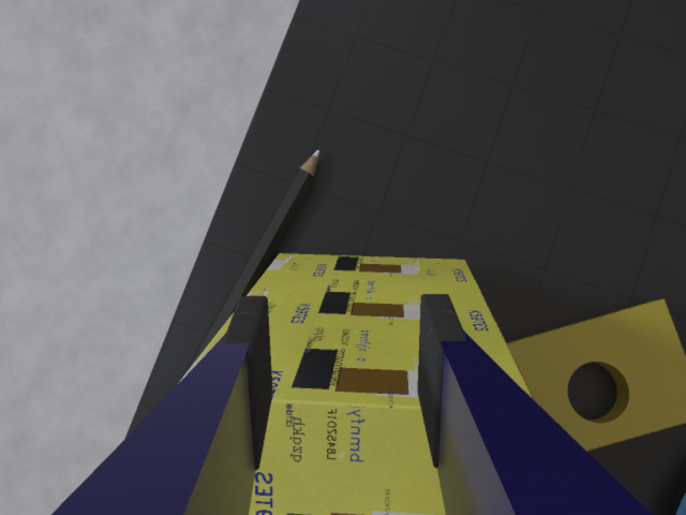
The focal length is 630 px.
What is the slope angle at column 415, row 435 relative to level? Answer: 22 degrees
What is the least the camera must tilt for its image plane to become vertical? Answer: 80 degrees
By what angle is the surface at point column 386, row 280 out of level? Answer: 68 degrees
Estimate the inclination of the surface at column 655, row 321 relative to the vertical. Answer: 90 degrees
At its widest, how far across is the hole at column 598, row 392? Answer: 2.3 cm
